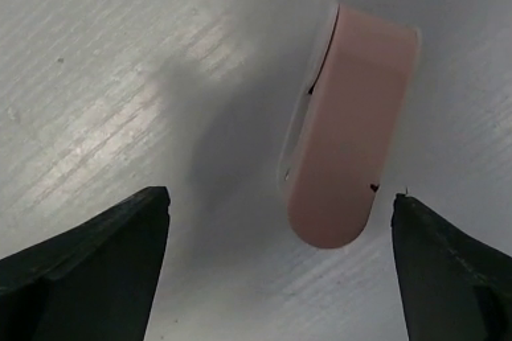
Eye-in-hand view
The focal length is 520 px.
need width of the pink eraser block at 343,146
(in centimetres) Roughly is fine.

2 centimetres

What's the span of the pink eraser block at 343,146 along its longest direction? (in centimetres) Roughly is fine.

6 centimetres

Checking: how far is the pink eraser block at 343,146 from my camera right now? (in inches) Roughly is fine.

5 inches

